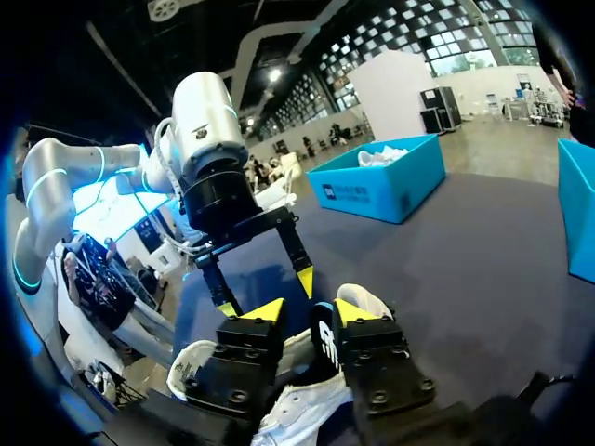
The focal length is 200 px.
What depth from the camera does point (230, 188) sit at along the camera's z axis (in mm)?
154

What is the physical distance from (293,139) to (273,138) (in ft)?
2.401

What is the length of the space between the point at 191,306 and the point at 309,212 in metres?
0.536

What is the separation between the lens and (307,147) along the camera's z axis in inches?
269.53

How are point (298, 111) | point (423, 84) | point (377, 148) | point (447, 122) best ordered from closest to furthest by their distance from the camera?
point (377, 148), point (423, 84), point (447, 122), point (298, 111)

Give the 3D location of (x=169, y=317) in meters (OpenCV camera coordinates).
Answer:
(-1.972, 1.245, 2.003)

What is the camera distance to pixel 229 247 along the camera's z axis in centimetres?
22.1

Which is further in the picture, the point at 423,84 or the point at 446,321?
the point at 423,84

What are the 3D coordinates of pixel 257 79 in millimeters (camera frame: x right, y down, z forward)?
(-1914, -5329, 5314)

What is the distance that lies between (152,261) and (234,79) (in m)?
5.938

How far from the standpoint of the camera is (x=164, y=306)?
2.347 metres

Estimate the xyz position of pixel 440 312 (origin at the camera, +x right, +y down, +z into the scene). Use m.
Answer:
(0.175, 0.114, 0.204)

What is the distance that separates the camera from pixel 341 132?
21.493ft

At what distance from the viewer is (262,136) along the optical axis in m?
6.885

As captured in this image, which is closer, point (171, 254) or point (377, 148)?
point (377, 148)

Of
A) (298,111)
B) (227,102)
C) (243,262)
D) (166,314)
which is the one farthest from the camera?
(298,111)

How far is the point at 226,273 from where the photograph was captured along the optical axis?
23.36 inches

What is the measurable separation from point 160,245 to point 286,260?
464.5 centimetres

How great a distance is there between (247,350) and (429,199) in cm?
52.8

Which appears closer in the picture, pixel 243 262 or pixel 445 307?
pixel 445 307

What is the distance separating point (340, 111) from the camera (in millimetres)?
6340

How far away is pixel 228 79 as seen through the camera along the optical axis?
4.536 meters

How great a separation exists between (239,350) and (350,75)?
276.48 inches
